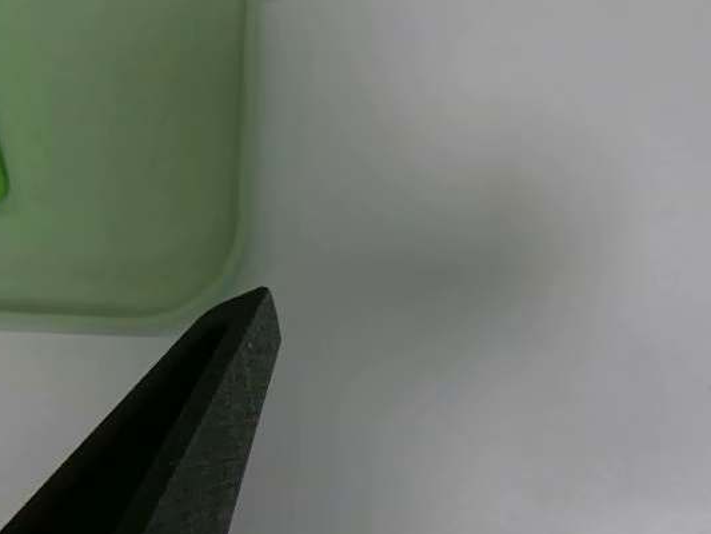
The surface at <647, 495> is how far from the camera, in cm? 27.1 centimeters, roughly.
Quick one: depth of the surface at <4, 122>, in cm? 31.3 centimeters, roughly.
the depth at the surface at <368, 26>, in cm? That's 30.1 centimeters.
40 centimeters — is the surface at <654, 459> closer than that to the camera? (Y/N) Y
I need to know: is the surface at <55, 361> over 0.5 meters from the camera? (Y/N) N
